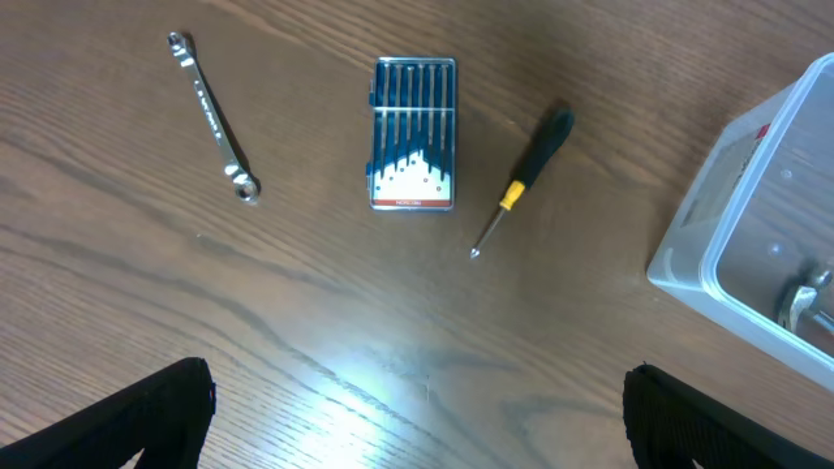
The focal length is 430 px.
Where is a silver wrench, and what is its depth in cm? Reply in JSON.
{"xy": [214, 117], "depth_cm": 36.9}
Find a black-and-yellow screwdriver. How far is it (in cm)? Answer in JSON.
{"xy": [524, 176], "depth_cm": 36.1}
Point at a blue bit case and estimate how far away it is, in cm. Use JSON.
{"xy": [416, 133], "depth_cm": 36.4}
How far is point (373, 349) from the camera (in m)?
0.353
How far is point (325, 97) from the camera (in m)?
0.375
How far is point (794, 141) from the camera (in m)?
0.363
